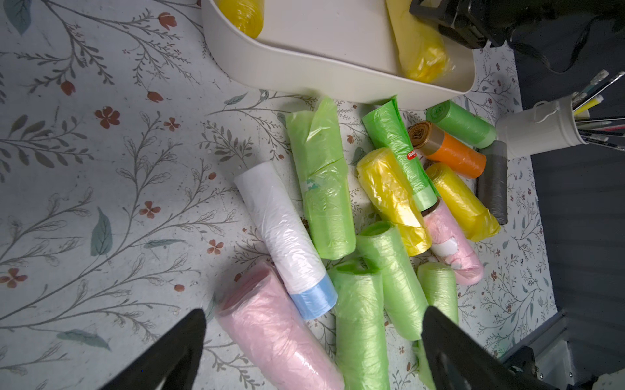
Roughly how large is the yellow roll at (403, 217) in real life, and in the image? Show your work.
Real size ~ 13.4 cm
Edge pixels: (368, 153), (422, 252)
Size in pixels = sqrt((422 - 368)**2 + (252 - 153)**2) = 113 px
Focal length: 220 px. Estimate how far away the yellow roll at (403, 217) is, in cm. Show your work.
Depth = focal length * real size / size in pixels = 220 * 13.4 / 113 = 26.1 cm
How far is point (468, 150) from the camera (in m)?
0.349
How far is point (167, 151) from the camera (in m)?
0.200
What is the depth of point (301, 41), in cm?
27.3
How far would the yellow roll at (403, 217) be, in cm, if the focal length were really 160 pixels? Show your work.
Depth = focal length * real size / size in pixels = 160 * 13.4 / 113 = 19.0 cm
